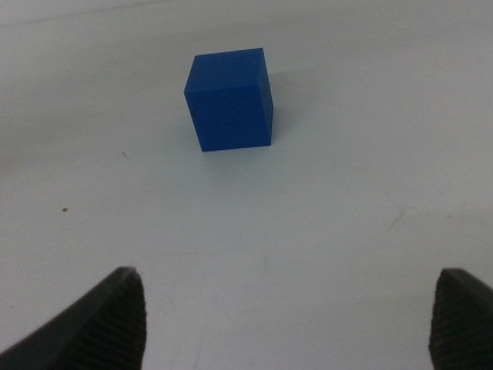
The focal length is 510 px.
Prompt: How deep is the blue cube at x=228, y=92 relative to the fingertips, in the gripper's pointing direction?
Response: Around 23.0 cm.

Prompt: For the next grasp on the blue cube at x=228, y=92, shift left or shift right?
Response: Left.

